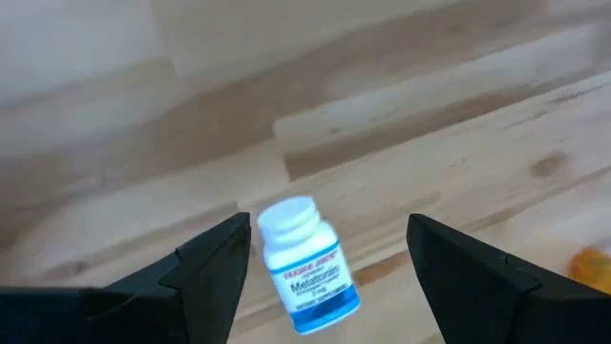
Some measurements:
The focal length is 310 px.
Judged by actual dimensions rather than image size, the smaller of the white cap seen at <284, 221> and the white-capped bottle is the white cap.
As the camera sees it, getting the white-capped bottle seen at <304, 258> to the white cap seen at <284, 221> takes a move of 1.2 centimetres left, 2.2 centimetres up and 0.8 centimetres forward.
